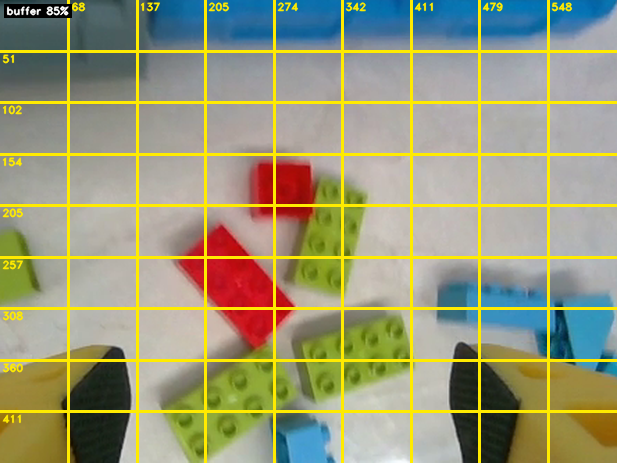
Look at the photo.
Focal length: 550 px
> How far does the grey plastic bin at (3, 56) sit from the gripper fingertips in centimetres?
22.8
